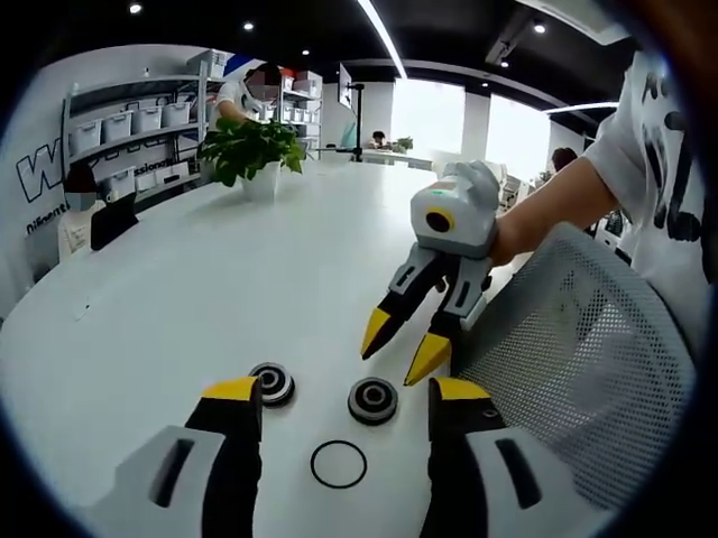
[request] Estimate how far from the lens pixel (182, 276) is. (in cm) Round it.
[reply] 34 cm
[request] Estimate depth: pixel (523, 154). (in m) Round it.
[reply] 3.80 m
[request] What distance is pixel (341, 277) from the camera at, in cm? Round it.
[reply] 36 cm
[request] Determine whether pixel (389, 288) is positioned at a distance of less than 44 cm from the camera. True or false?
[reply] true
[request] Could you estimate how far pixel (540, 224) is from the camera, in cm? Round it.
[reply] 21 cm
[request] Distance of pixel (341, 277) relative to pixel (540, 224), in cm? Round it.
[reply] 29 cm
